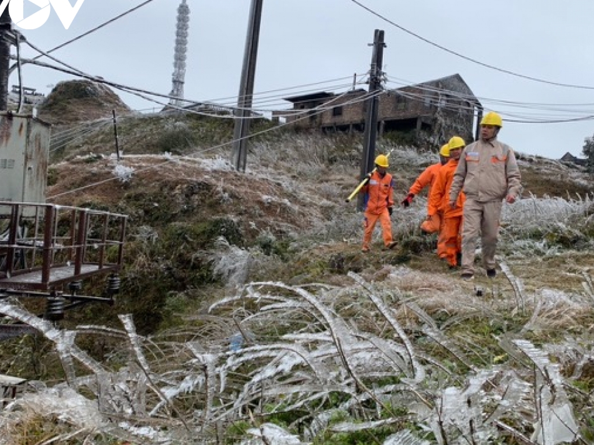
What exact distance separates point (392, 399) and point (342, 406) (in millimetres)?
277

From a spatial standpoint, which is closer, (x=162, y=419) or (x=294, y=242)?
(x=162, y=419)

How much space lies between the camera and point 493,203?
701 cm

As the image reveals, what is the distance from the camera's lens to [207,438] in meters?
2.72

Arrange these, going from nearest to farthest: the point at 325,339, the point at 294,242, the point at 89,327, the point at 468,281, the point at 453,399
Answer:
the point at 453,399 → the point at 325,339 → the point at 89,327 → the point at 468,281 → the point at 294,242

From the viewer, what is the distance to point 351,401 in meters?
2.90

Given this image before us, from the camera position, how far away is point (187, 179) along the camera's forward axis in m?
13.4

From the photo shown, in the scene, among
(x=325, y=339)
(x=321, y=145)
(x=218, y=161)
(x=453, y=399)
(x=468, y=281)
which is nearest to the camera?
(x=453, y=399)

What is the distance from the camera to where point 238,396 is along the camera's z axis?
3.51 m

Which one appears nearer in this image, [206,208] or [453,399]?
[453,399]

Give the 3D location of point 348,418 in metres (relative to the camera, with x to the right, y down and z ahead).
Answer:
(0.24, 0.93, 2.85)

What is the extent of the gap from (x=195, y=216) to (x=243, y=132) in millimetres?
3705

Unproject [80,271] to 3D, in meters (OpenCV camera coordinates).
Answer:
(-2.37, 0.54, 6.75)

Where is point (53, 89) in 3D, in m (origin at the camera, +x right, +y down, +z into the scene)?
(-13.82, -7.54, 35.40)

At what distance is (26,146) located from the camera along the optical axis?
7486 millimetres

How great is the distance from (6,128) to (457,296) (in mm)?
5590

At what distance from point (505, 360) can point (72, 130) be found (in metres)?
28.5

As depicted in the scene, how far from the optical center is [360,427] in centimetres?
241

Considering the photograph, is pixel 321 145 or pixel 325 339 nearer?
pixel 325 339

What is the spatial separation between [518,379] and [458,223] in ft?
18.9

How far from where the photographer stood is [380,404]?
8.84 ft

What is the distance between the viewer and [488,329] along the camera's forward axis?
14.1 feet

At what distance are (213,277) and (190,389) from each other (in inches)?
278
